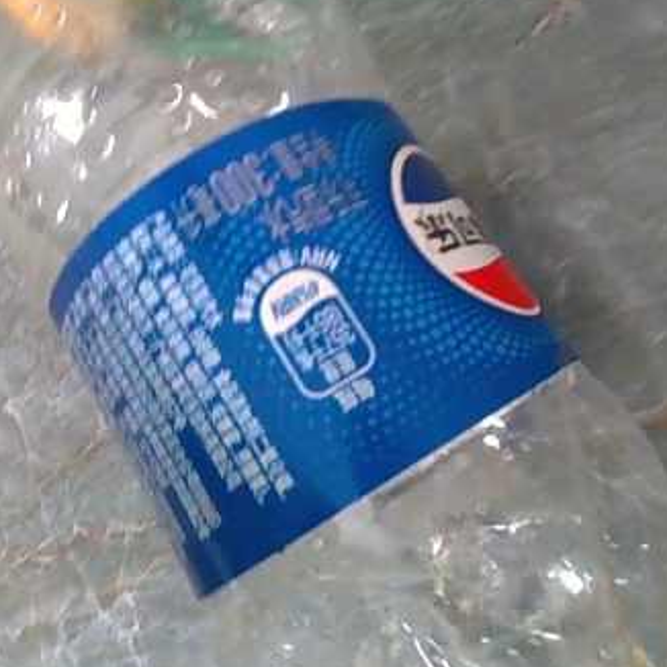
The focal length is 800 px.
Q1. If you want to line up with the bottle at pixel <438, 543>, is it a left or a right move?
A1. Right

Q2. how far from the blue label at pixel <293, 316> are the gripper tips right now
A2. About 3.1 cm

